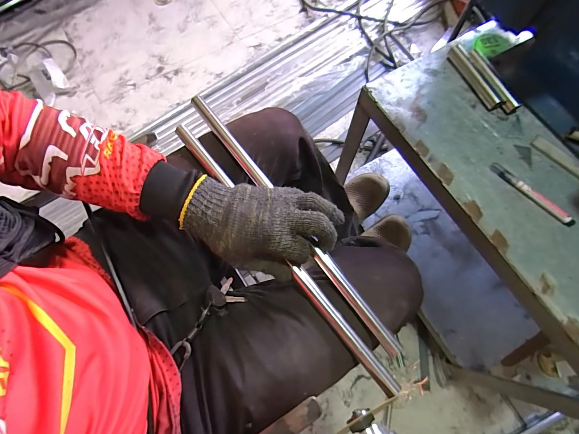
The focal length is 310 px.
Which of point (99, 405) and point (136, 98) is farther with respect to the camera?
point (136, 98)

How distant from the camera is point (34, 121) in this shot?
0.301m

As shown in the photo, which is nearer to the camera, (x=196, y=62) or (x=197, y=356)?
(x=197, y=356)

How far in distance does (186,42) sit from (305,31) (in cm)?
49.4

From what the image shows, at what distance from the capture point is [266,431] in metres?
0.339

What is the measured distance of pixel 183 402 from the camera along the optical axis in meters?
0.332

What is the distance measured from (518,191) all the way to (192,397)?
20.63 inches

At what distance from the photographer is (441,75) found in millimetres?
530

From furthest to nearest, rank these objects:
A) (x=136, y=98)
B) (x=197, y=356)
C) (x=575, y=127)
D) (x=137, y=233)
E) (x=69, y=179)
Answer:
(x=136, y=98), (x=575, y=127), (x=137, y=233), (x=197, y=356), (x=69, y=179)

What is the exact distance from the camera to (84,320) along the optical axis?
0.277 m

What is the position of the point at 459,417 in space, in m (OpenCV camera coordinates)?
(0.454, 0.537, 0.820)

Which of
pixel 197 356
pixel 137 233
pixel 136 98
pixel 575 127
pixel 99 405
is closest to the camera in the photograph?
pixel 99 405

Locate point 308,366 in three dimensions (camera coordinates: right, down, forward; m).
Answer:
(0.021, 0.167, 0.342)

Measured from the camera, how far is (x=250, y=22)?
1.264 meters

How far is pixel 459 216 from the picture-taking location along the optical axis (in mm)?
464

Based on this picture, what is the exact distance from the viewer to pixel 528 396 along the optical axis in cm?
55.0

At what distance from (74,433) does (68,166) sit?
0.778 feet

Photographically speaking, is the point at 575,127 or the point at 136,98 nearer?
the point at 575,127

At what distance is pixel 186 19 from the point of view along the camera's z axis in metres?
1.288

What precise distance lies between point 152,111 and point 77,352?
114.9cm

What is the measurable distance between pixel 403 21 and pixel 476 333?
118.1 centimetres

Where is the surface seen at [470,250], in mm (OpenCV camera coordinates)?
(491, 92, 830)

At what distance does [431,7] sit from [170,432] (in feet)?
5.129
